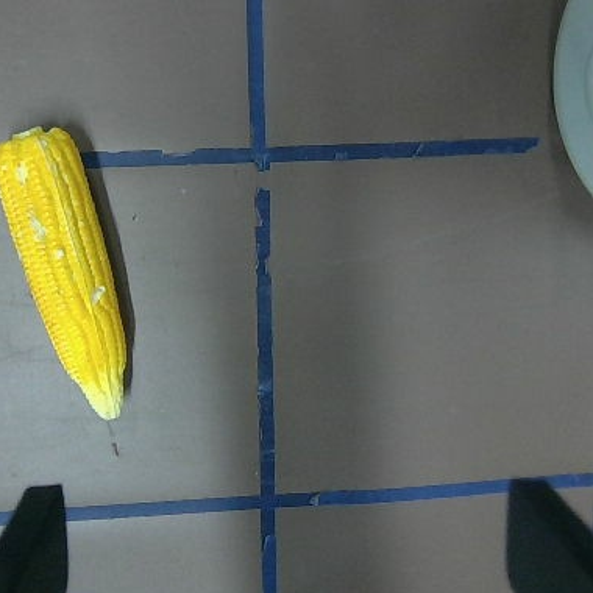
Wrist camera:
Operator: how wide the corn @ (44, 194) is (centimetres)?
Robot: 4.7 cm
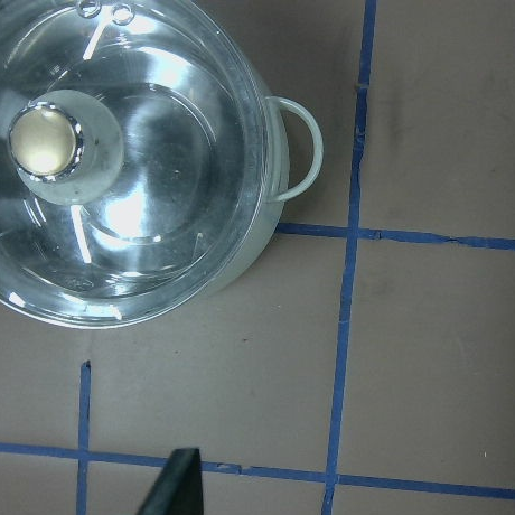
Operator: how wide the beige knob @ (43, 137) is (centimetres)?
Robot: 3.7 cm
